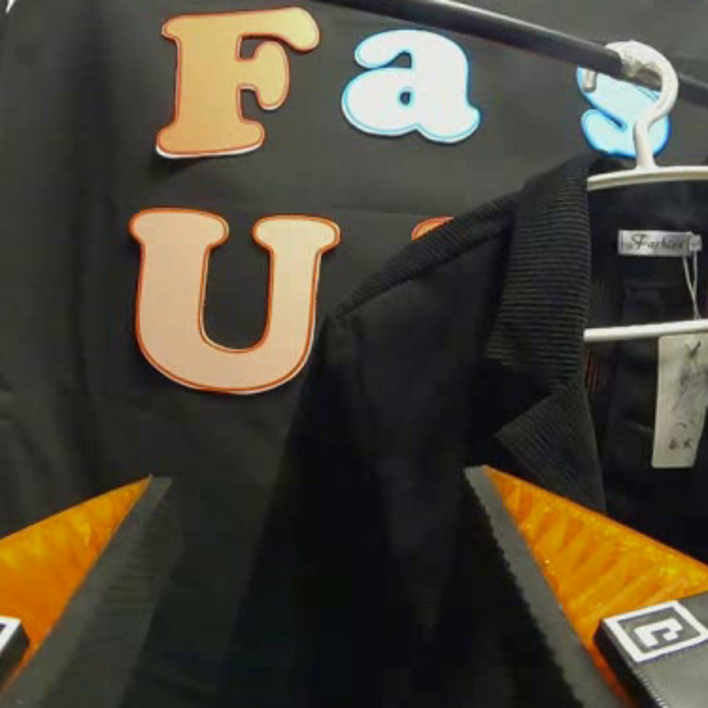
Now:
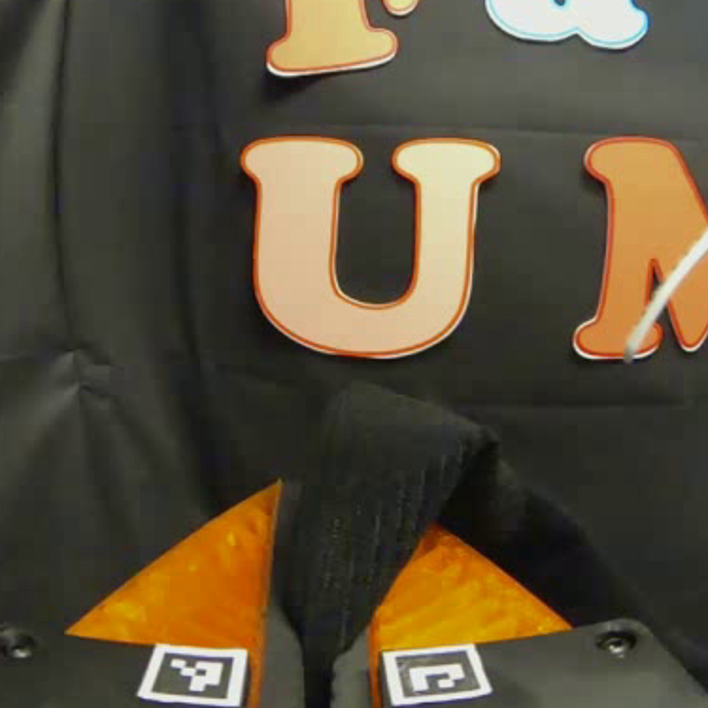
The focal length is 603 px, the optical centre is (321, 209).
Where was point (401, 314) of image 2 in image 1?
[255, 357]
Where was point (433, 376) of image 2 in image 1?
[280, 410]
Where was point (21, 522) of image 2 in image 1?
out of view
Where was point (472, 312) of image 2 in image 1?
[314, 358]
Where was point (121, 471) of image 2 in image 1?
[17, 484]
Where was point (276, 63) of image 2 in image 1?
[163, 145]
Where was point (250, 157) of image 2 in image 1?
[136, 223]
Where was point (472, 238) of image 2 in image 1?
[315, 298]
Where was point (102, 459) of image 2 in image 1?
[2, 473]
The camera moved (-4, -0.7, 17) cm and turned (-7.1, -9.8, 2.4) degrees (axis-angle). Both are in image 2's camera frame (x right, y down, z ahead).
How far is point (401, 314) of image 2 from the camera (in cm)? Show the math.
Match in image 1: (255, 357)
Lens distortion: too large to triangulate
Estimated depth ~ 73.9 cm
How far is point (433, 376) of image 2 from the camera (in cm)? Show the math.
Match in image 1: (280, 410)
Lens distortion: too large to triangulate
Estimated depth ~ 72.3 cm
